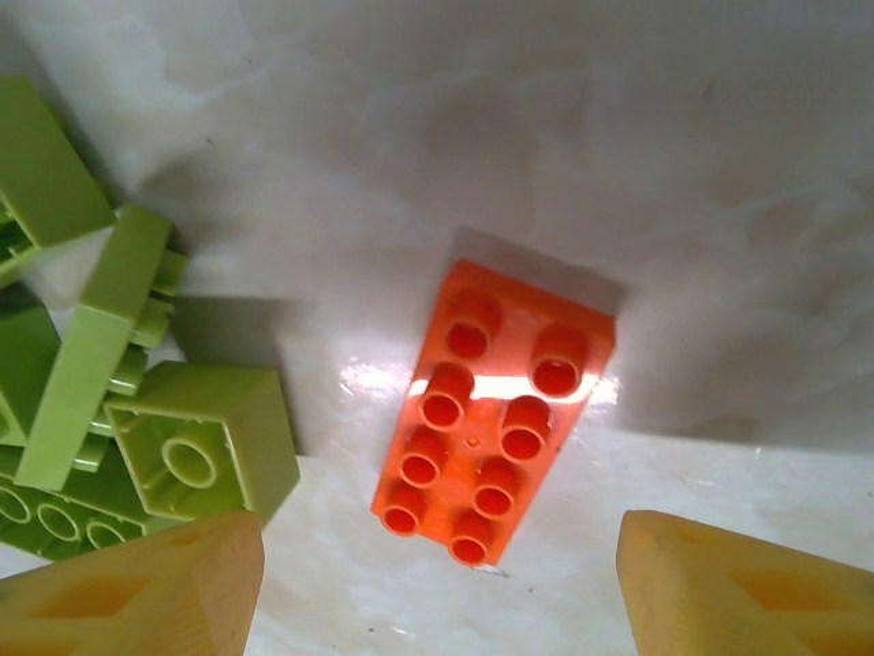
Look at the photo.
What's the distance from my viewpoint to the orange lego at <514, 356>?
Maybe 9.6 centimeters.
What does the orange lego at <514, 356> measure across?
Approximately 3.2 centimeters.
